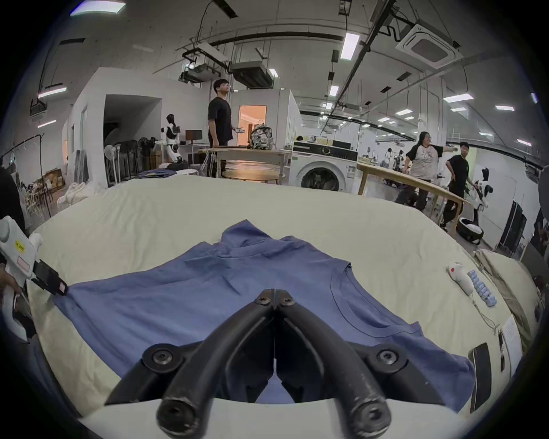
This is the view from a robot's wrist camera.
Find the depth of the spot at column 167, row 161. 13.4 ft.
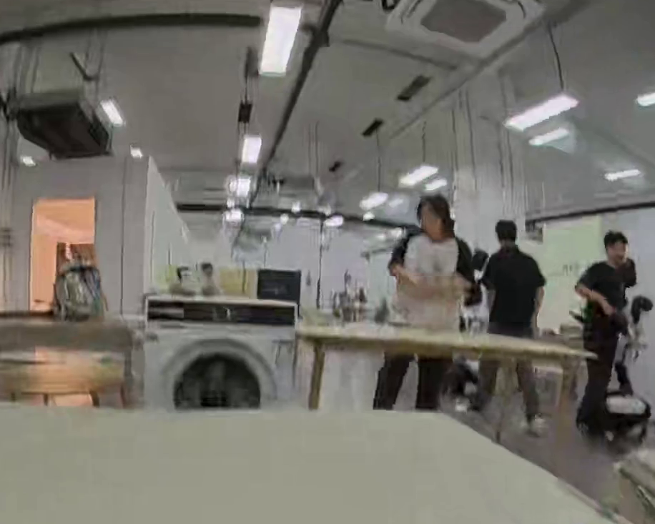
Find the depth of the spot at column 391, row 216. 30.8 ft.
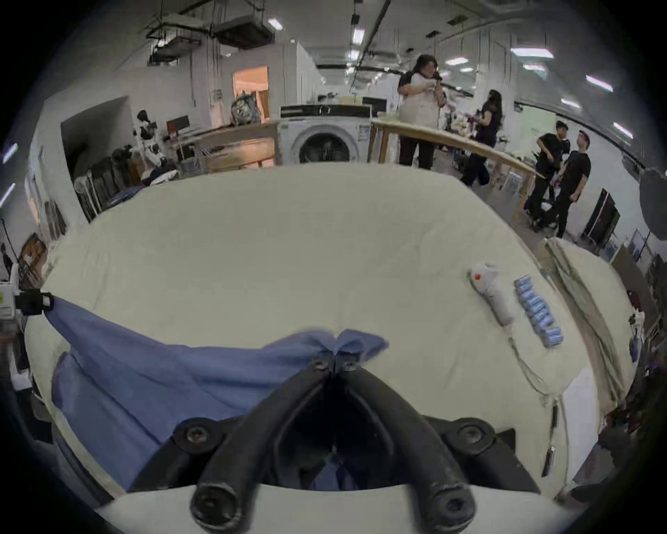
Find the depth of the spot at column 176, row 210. 1.7 ft.
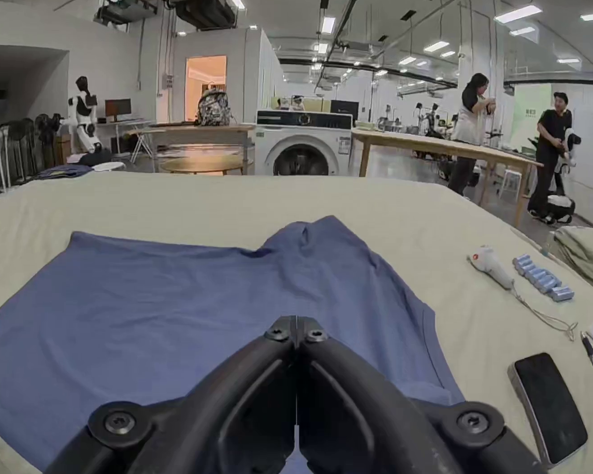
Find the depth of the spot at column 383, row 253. 1.6 ft.
